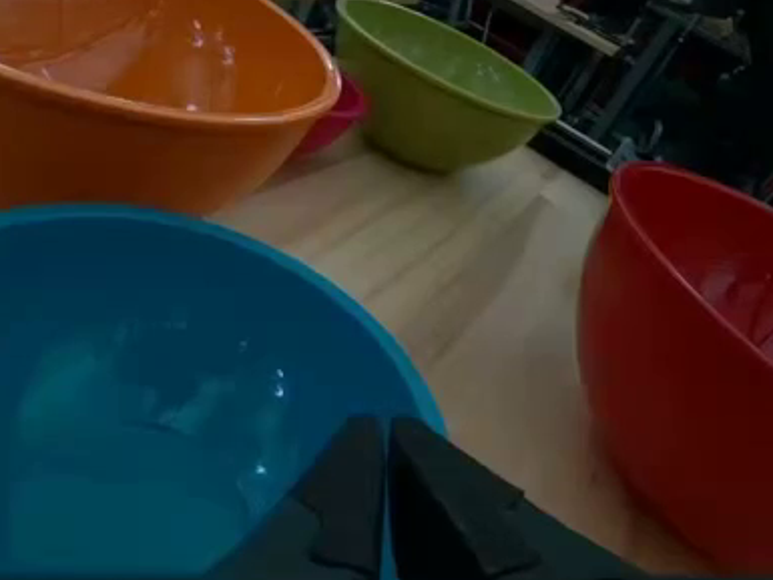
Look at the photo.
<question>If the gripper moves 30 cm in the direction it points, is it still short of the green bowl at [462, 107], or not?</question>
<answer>yes</answer>
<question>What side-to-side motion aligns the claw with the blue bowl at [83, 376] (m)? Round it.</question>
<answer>left: 0.09 m</answer>
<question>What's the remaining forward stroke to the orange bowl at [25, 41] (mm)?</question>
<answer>256 mm</answer>
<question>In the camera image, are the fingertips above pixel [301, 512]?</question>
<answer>yes</answer>
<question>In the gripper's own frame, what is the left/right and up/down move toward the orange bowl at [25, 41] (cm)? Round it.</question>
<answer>left: 17 cm, up: 8 cm</answer>
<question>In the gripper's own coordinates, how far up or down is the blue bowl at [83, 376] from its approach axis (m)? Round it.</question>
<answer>down: 0.03 m</answer>
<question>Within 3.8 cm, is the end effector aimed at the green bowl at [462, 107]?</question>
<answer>no</answer>
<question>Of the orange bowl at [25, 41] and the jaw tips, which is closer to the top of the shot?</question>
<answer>the orange bowl at [25, 41]</answer>
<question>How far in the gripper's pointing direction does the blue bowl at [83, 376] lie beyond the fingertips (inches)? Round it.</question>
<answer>4 in</answer>
